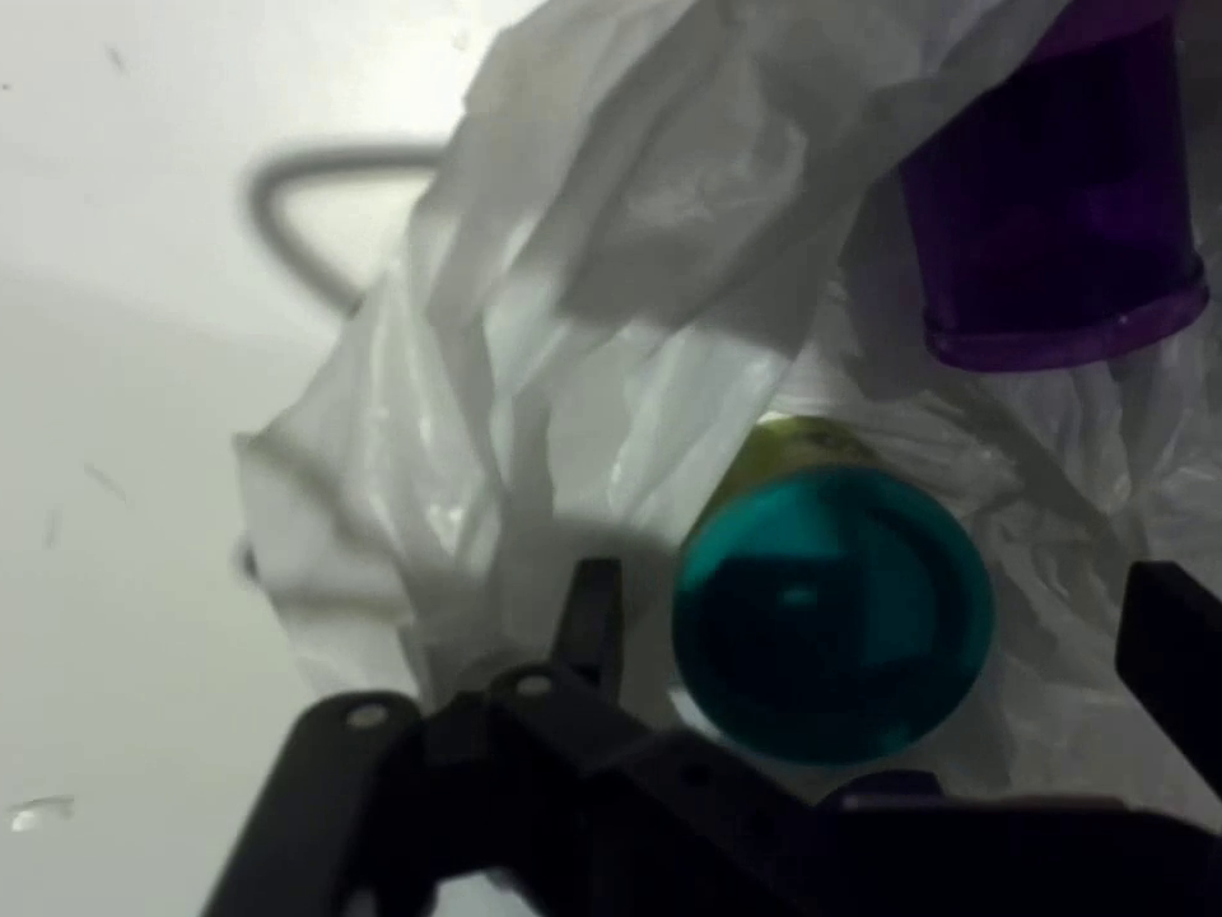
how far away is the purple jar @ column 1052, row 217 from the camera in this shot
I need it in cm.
14.3 centimetres

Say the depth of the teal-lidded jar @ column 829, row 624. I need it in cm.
14.6 centimetres

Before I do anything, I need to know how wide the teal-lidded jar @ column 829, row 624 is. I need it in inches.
1.9 inches

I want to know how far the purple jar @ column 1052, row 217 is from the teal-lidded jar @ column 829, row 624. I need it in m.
0.071 metres

